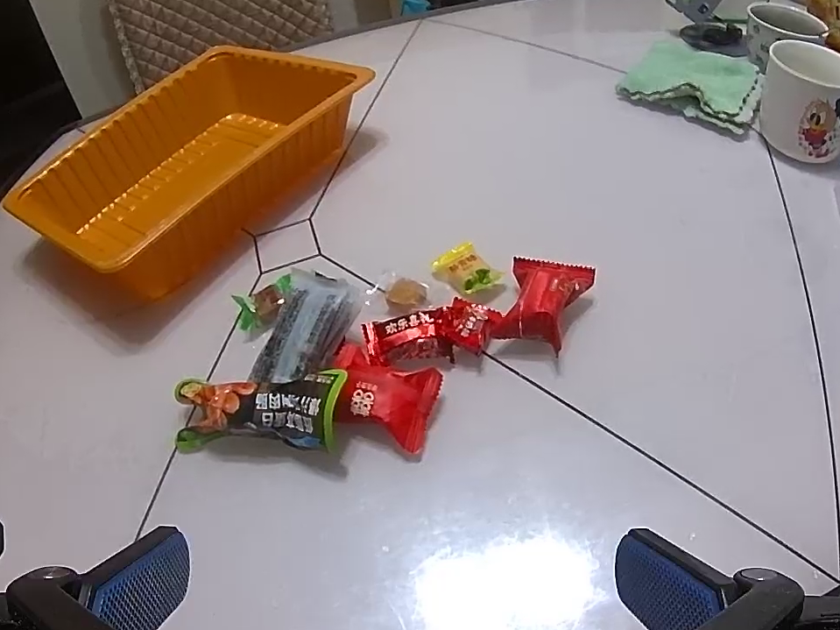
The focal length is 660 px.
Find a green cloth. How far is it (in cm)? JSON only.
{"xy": [694, 82], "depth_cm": 48.6}
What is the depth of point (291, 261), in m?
0.46
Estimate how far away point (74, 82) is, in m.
1.36
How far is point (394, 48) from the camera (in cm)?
66.0
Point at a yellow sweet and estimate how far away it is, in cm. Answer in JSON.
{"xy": [466, 271], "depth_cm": 41.0}
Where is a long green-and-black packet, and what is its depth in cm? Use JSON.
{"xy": [264, 415], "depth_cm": 34.3}
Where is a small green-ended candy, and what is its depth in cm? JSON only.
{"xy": [264, 301], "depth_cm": 41.8}
